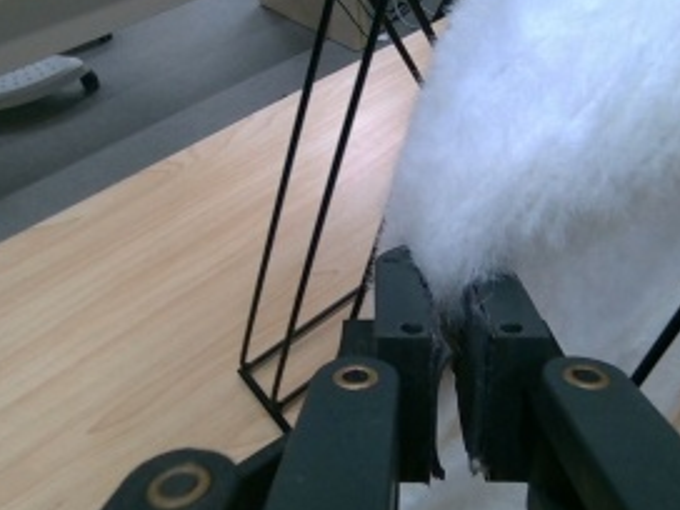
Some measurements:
### Say the depth of point (x=298, y=86).
Measured from the camera, point (x=298, y=86) is 160.9 centimetres away.

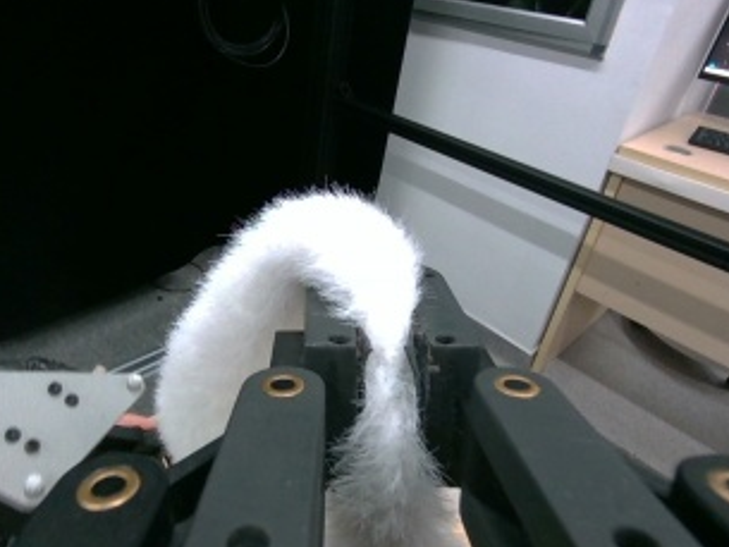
### Say the depth of point (x=60, y=13).
Measured from the camera, point (x=60, y=13) is 107.4 centimetres away.

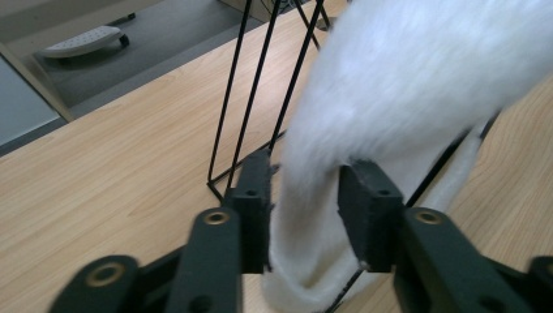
### Say the depth of point (x=9, y=102).
Measured from the camera, point (x=9, y=102) is 104.1 centimetres away.

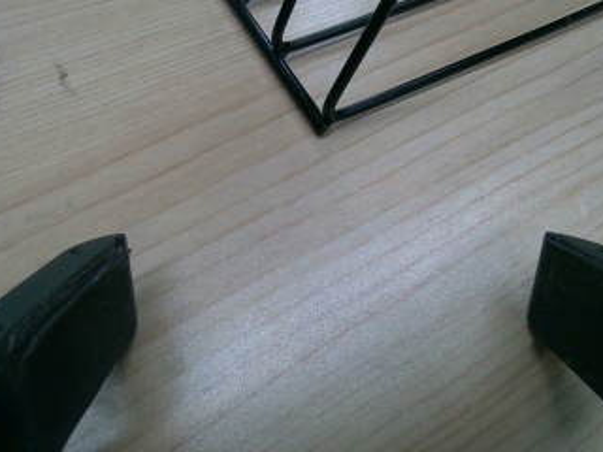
### Say the depth of point (x=66, y=356).
Measured from the camera, point (x=66, y=356) is 6.2 centimetres away.

